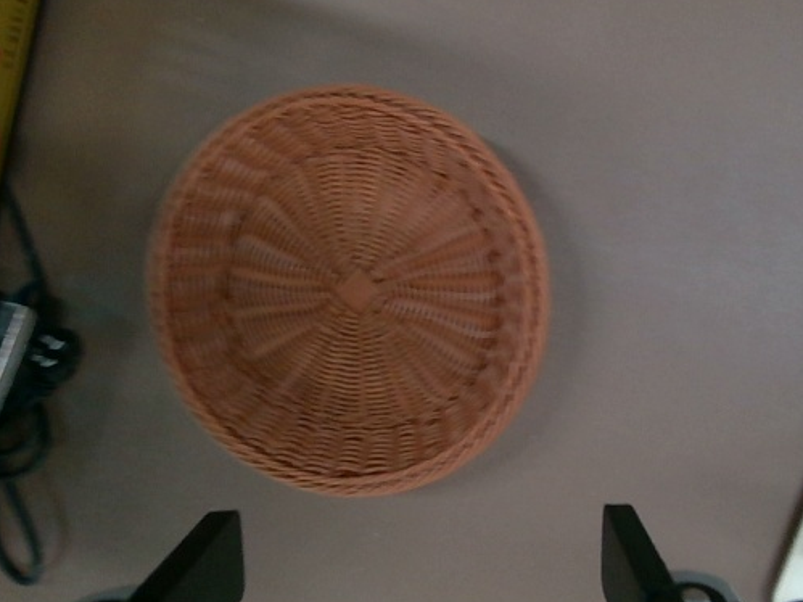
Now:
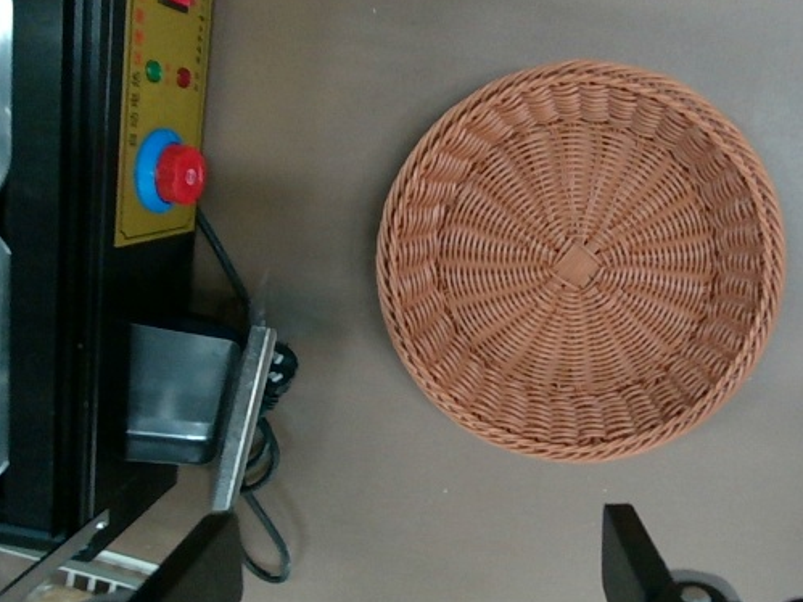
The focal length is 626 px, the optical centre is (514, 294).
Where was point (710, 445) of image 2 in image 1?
[487, 501]
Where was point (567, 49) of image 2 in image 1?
[377, 79]
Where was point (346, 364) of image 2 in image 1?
[131, 361]
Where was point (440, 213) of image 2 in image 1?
[233, 220]
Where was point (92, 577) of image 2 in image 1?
out of view
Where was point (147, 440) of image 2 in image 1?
out of view
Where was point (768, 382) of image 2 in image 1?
[551, 443]
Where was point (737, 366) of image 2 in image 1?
[492, 416]
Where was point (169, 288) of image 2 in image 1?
out of view
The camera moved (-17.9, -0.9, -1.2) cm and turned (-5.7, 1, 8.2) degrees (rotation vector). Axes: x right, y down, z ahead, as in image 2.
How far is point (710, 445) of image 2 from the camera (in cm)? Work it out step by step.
Match in image 1: (487, 501)
Lens distortion: small
With the camera's turn undone = (487, 501) rotated by (5.7, -1, -8.2) degrees = (502, 437)
Disparity in x = 502 - 710 = -208 px
Pixels from centre = 502 - 514 = -12 px
Depth = (focal length * move right - pixels from centre * move ahead) / disparity = (626 * (-17.9) - (-12) * (-1.2)) / (-208) = (-11205.4 - 14.4) / (-208) = -11219.8 / (-208) = 53.9 cm
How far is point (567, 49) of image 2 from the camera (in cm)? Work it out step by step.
Match in image 1: (377, 79)
Lens distortion: small
With the camera's turn undone = (377, 79) rotated by (5.7, -1, -8.2) degrees = (325, 30)
Disparity in x = 325 - 567 = -242 px
Pixels from centre = 325 - 514 = -189 px
Depth = (focal length * move right - pixels from centre * move ahead) / disparity = (626 * (-17.9) - (-189) * (-1.2)) / (-242) = (-11205.4 - 226.8) / (-242) = -11432.2 / (-242) = 47.2 cm
